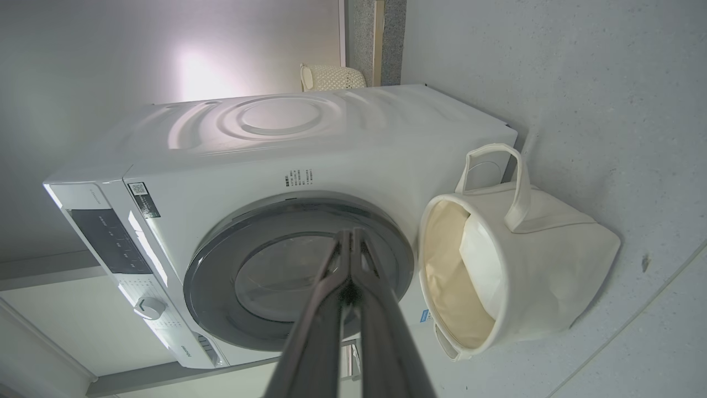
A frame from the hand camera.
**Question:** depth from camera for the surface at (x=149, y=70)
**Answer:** roughly 106.0cm

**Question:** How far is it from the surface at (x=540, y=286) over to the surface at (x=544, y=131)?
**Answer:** roughly 33.3cm

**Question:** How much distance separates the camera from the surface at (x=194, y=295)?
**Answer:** roughly 49.8cm

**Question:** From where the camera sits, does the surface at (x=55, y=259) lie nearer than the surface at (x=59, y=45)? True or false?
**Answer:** false

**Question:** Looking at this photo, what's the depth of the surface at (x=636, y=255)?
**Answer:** roughly 39.3cm

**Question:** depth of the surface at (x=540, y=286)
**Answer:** roughly 36.4cm

